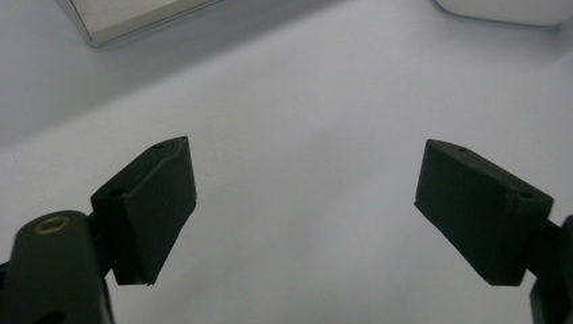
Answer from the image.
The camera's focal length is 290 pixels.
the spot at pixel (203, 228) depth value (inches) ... 6.4
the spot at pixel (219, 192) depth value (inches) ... 6.8
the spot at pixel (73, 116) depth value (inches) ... 7.2
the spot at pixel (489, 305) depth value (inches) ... 6.3
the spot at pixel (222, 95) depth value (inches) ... 7.8
